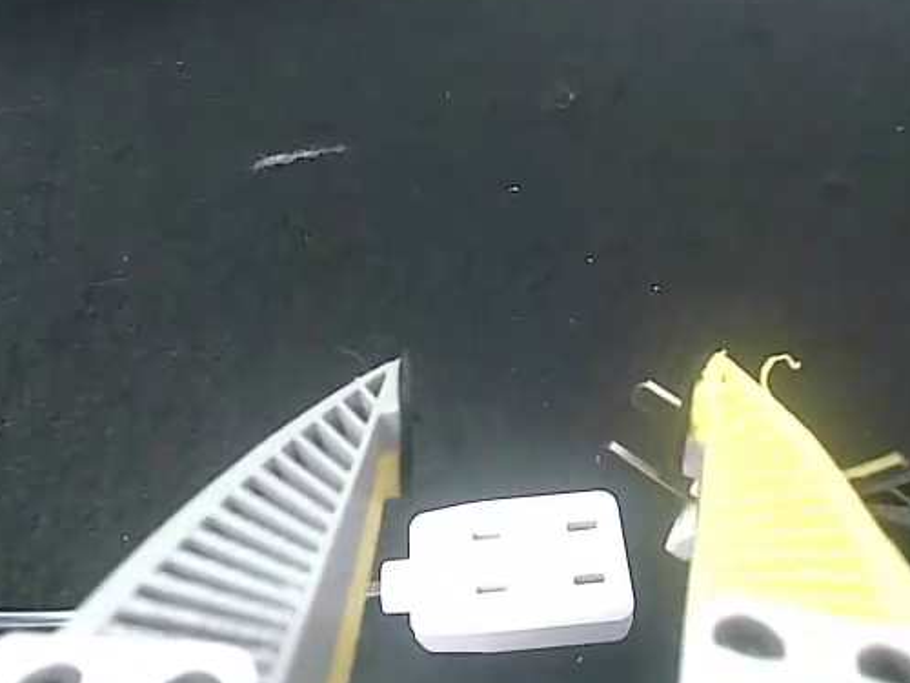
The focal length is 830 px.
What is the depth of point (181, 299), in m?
0.27
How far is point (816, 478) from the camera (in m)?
0.09
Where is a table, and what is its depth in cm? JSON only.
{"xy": [477, 68], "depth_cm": 35.4}
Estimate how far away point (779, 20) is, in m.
0.38
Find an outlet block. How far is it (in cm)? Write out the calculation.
Pixel: (512, 572)
Endpoints: (380, 586), (628, 563)
Size in pixels = sqrt((628 - 380)**2 + (586 - 563)**2) = 249 px
Real size ~ 5.6 cm
Distance from the camera = focal length * real size / size in pixels = 830 * 5.6 / 249 = 18.7 cm
